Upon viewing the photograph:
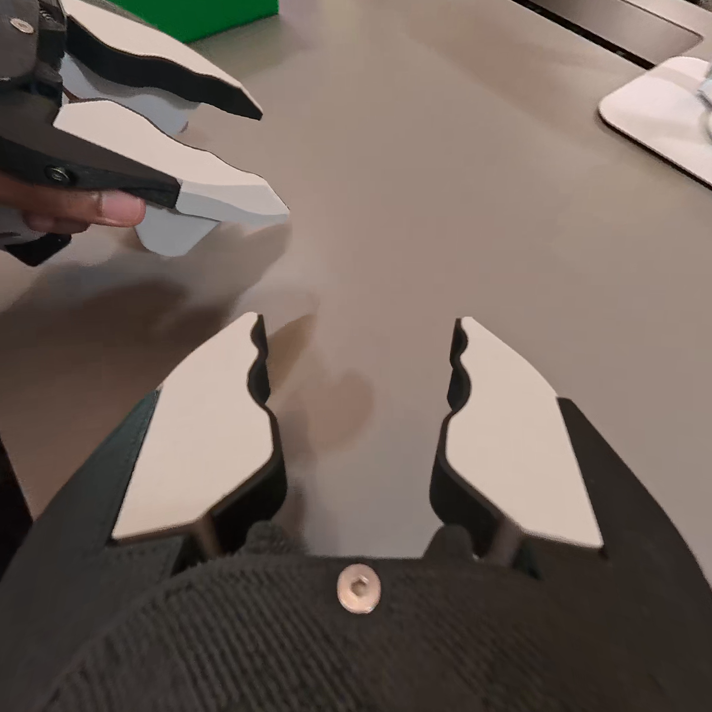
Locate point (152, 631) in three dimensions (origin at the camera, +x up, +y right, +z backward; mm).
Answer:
(-34, -26, -48)

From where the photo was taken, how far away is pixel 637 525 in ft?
0.211

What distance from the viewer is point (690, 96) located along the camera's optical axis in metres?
0.315

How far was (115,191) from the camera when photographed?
144 mm

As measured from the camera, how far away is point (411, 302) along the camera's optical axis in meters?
0.221

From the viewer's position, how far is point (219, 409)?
3.39 inches

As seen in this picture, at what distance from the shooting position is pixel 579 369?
0.674 feet

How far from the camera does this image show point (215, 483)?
70mm

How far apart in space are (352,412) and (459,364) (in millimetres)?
99

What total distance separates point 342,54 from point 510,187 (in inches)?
8.48

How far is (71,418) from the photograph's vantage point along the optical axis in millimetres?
186

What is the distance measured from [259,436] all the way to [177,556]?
0.026 metres

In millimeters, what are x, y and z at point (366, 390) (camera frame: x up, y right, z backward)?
(-18, 6, -197)

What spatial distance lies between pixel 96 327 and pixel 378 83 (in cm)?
30.3

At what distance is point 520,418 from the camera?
85 millimetres

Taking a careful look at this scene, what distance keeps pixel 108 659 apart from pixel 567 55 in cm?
50.9

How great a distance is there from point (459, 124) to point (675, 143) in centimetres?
17.7

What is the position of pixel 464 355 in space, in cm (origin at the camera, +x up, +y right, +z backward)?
(0.0, 3.2, -10.5)
